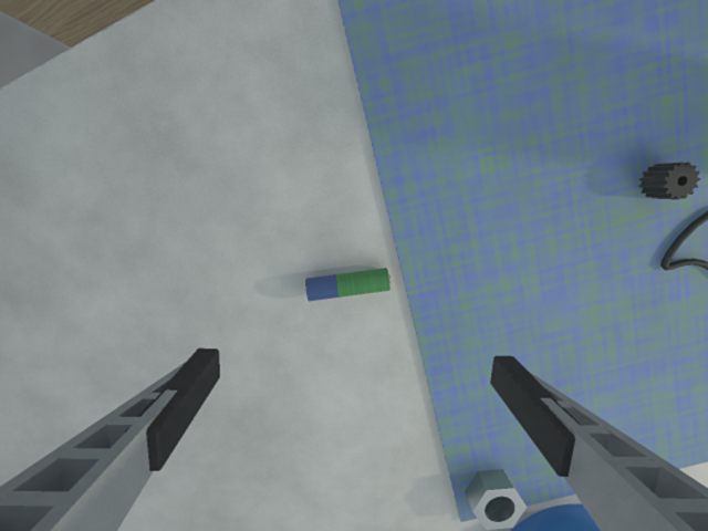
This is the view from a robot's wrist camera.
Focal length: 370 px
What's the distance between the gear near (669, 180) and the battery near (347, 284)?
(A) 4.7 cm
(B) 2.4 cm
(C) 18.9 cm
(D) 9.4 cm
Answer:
(C) 18.9 cm
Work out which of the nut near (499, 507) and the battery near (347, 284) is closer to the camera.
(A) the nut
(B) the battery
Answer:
(B) the battery
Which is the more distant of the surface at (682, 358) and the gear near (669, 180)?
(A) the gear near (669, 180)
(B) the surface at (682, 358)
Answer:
(B) the surface at (682, 358)
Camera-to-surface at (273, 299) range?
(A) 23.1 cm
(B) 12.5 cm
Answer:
(A) 23.1 cm
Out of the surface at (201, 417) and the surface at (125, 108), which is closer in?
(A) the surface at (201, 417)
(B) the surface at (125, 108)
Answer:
(B) the surface at (125, 108)
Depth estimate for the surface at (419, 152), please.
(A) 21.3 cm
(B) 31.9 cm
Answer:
(A) 21.3 cm
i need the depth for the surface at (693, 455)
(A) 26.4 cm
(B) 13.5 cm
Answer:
(A) 26.4 cm
